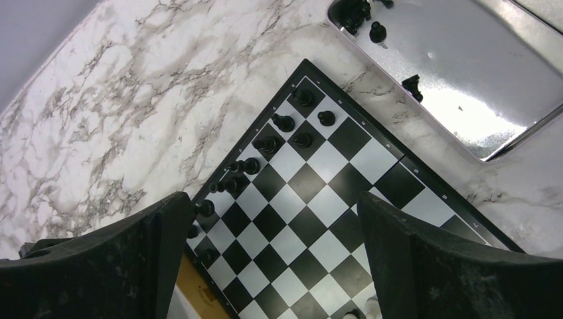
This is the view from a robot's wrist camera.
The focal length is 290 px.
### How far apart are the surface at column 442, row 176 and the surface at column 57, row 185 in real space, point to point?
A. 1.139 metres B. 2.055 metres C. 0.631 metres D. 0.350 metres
C

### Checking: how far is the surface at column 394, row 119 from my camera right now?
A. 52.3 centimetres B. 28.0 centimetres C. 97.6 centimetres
B

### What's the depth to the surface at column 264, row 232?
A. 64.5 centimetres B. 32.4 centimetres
B

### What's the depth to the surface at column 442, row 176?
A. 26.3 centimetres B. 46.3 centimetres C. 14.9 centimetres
A

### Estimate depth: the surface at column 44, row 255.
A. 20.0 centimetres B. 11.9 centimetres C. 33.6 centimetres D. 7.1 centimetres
D

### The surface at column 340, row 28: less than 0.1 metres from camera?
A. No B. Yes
A

